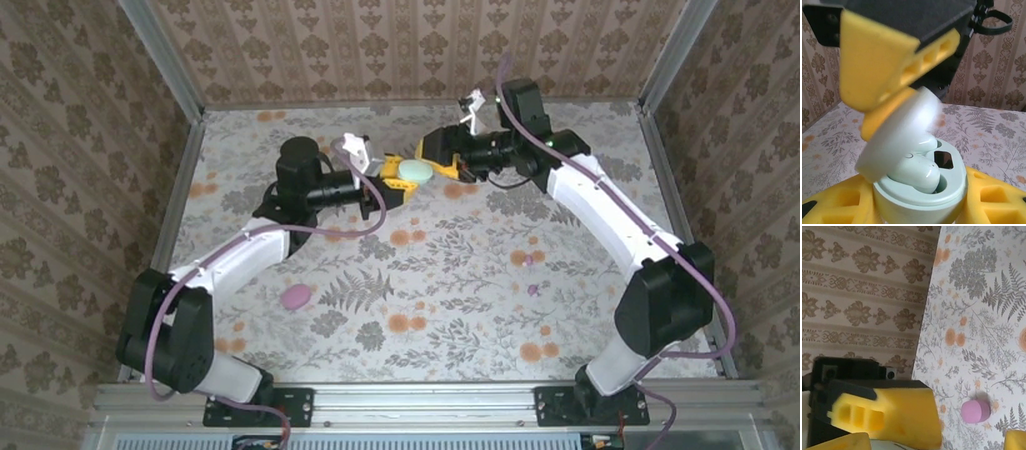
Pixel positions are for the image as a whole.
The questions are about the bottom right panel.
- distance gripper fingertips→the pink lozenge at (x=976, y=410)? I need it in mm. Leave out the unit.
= 380
